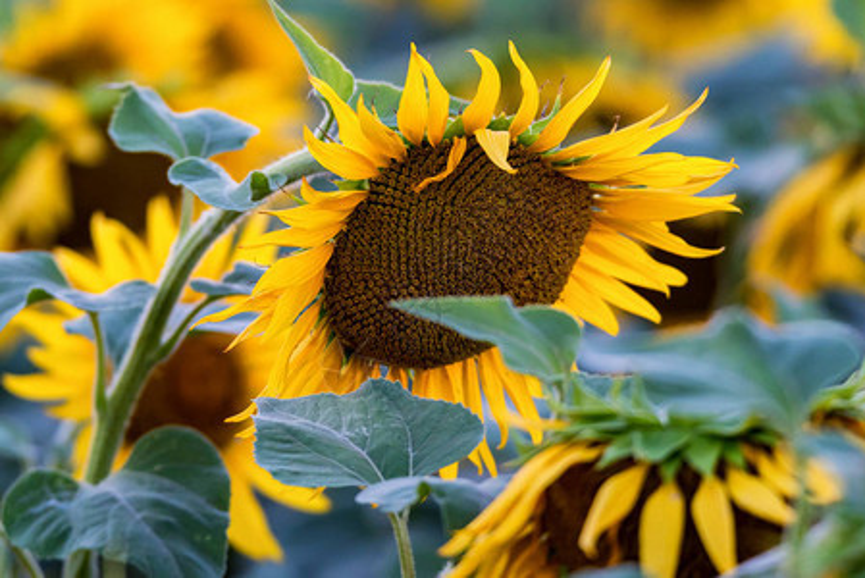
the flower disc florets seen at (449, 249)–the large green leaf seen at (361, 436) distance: 145 mm
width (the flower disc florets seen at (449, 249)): 147 mm
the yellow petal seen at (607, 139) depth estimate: 1002 mm
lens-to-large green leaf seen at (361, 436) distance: 887 mm
